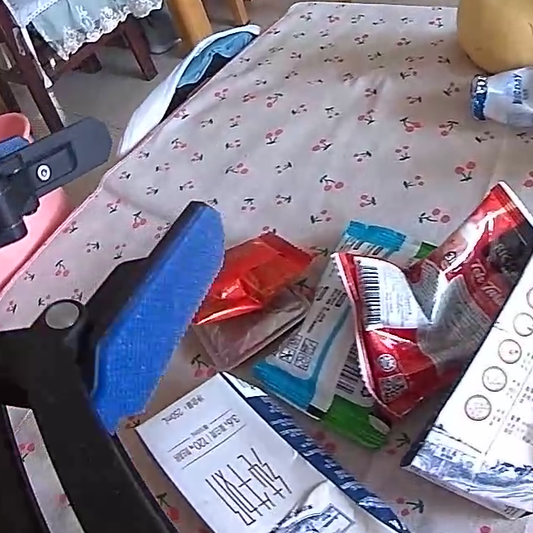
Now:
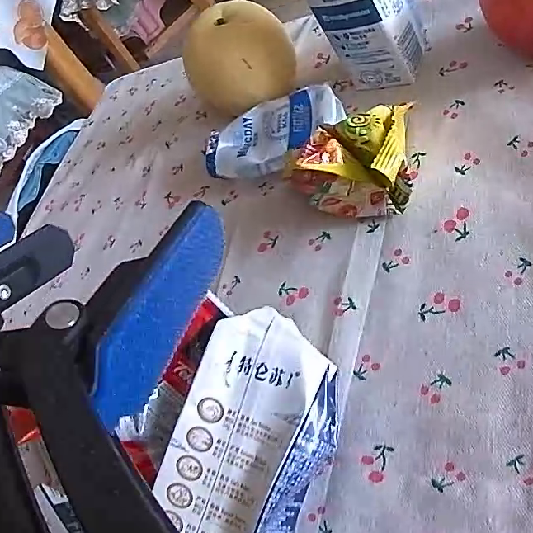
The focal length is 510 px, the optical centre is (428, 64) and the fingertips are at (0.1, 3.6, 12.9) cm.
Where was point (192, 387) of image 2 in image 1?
[521, 278]
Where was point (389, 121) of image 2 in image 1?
out of view
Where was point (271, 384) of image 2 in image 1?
out of view
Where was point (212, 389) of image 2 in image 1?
out of view
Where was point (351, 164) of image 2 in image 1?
out of view
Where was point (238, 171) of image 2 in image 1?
[510, 116]
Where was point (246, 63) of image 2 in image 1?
[531, 29]
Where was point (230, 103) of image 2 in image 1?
[500, 58]
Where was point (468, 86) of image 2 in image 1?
out of view
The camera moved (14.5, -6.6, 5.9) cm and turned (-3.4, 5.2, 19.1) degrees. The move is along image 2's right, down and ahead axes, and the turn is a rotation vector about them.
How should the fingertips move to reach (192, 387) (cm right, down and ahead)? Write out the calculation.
In image 1: (521, 278)
Lens distortion: too large to triangulate
Estimated depth ~ 15.9 cm
Right of the camera ~ -9.5 cm
Down from the camera ~ 13.0 cm
Offset = (right, down, depth) - fingertips = (-9.5, 13.0, 15.9) - (0.1, 3.6, 12.9) = (-9.6, 9.4, 3.0) cm
Is that point where the fingertips would close? no
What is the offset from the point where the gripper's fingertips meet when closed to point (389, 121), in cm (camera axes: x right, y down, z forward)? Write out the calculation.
In image 1: out of view, so can't triangulate
Estimated depth ~ 24.5 cm
Right of the camera = (x - centre x) * depth / focal length = (389 - 428) * 24.5 / 510 = -1.9 cm
Down from the camera = (y - centre y) * depth / focal length = (121 - 64) * 24.5 / 510 = 2.7 cm
Offset = (right, down, depth) - fingertips = (-1.9, 2.7, 24.5) - (0.1, 3.6, 12.9) = (-2.0, -0.9, 11.6) cm
Is that point where the fingertips would close? no
